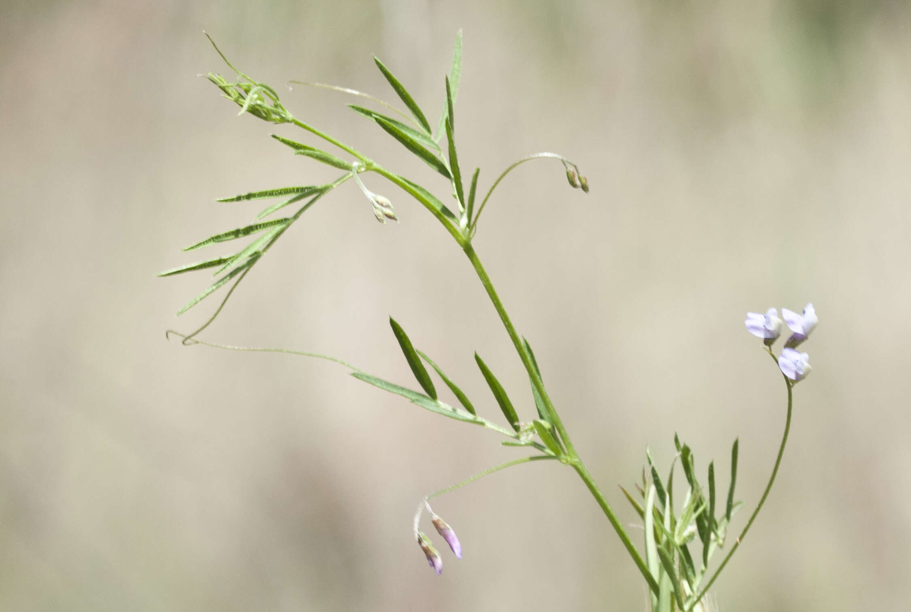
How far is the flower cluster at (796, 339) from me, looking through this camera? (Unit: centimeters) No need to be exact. It's about 10cm away.
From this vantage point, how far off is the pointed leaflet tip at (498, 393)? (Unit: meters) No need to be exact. 0.10m.
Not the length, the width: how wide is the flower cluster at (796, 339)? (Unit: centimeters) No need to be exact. Something like 1cm.
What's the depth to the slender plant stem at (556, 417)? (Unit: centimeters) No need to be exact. Close to 10cm.
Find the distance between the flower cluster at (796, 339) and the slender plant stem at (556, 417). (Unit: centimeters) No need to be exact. Just about 4cm.
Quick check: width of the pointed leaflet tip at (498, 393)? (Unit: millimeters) Just about 2mm.
